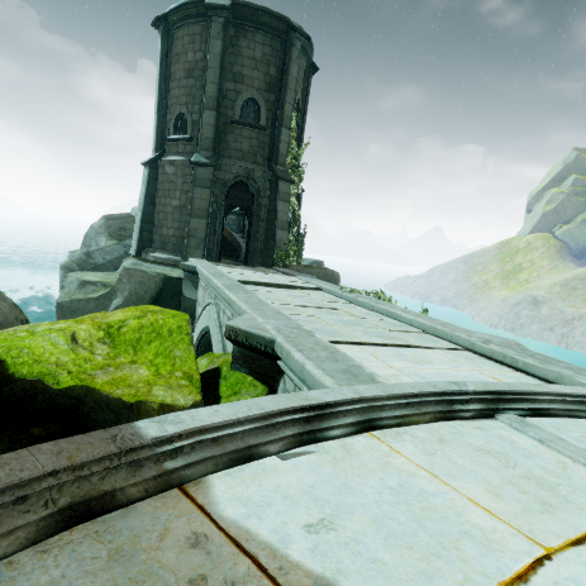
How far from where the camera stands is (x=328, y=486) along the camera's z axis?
2.16m

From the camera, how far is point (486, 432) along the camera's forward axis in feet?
10.7

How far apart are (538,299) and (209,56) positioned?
141ft

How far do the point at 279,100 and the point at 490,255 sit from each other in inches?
2312

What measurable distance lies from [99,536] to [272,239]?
16719 mm

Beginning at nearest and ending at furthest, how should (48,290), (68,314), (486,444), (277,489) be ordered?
(277,489) → (486,444) → (68,314) → (48,290)

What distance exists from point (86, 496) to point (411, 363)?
4.53m

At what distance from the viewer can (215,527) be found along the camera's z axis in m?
1.72

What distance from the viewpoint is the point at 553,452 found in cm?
306

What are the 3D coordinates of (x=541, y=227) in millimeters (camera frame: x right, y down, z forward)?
(38003, -9759, 65601)

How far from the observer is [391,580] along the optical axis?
5.16 feet

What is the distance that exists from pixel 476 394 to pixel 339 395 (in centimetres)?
148

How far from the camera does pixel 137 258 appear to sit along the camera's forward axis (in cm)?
1851

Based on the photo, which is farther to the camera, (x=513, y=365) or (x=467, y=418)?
(x=513, y=365)

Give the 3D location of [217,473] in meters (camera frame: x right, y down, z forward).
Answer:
(-0.42, 1.00, 2.12)

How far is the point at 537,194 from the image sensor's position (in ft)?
225

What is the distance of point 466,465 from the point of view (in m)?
2.66

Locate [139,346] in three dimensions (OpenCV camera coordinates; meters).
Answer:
(-2.04, 0.72, 5.25)

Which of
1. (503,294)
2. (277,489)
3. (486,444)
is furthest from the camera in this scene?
(503,294)

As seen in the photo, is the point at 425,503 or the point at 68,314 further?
the point at 68,314

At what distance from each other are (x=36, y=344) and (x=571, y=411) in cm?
549

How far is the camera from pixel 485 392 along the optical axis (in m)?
3.78

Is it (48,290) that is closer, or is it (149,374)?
(149,374)
